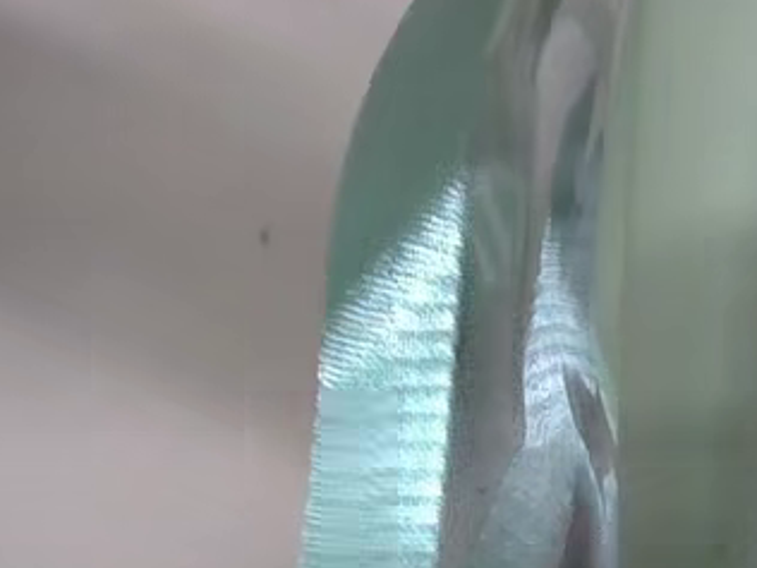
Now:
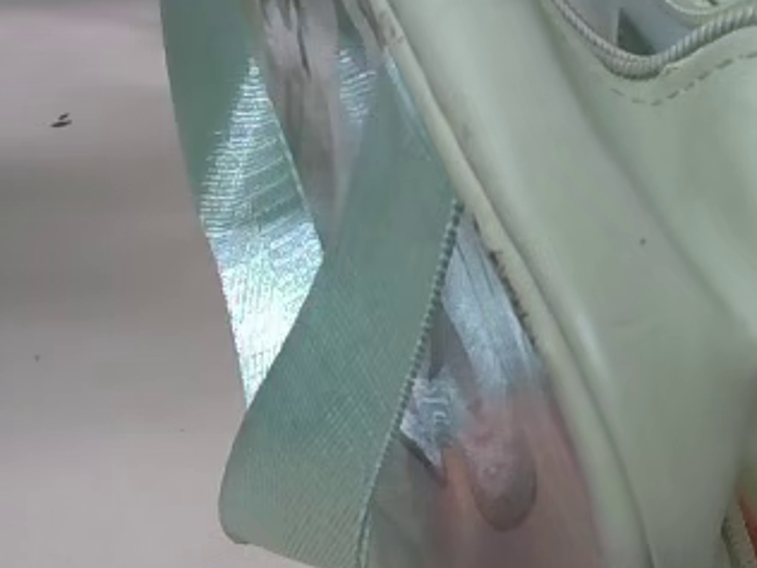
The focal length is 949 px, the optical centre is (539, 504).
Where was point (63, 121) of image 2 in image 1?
out of view
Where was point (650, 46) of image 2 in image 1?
out of view
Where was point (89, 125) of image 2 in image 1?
out of view
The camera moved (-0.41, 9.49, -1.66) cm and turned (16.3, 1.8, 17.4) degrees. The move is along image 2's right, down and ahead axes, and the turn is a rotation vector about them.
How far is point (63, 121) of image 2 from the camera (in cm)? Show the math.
Same point in image 1: out of view, so can't triangulate
Depth by eye ≈ 30.1 cm
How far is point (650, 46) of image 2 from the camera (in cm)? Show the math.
Same point in image 1: out of view, so can't triangulate
Depth by eye ≈ 9.6 cm
